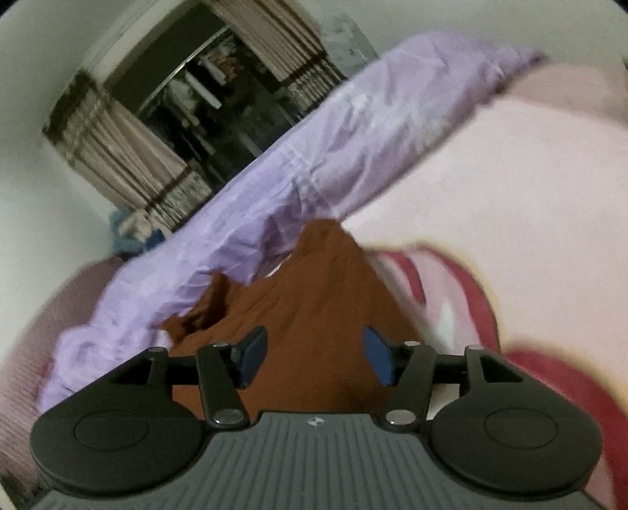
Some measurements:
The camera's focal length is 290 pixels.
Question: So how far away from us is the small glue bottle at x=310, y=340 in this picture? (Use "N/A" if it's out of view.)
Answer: N/A

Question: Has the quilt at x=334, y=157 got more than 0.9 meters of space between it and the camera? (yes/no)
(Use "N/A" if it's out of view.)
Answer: no

